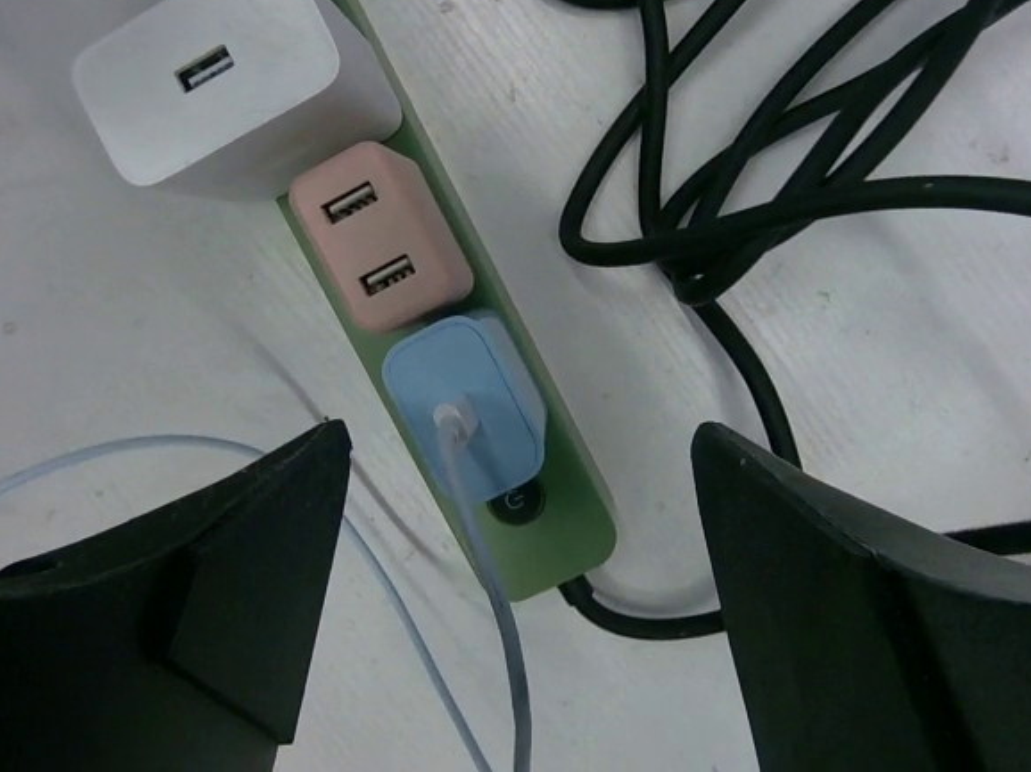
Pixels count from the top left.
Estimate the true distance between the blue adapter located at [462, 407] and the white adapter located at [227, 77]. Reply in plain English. Looks like 8.6cm.
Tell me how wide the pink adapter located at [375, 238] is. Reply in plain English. It measures about 3.0cm.
